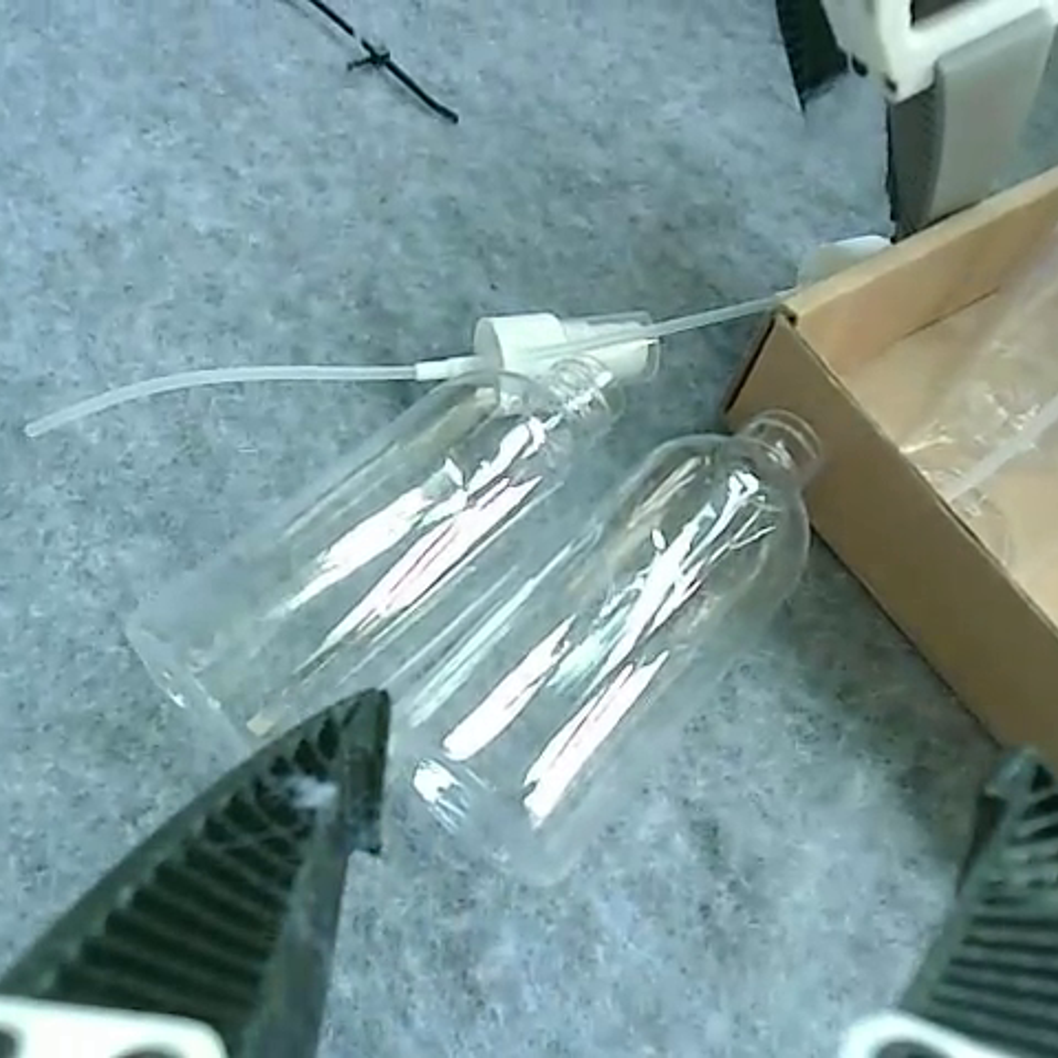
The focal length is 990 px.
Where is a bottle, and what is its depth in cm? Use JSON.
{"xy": [534, 732], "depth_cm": 20.2}
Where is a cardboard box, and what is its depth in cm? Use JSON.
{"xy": [1054, 660], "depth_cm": 18.6}
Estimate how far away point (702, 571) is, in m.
0.21
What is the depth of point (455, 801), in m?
0.19
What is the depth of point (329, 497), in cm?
22.4
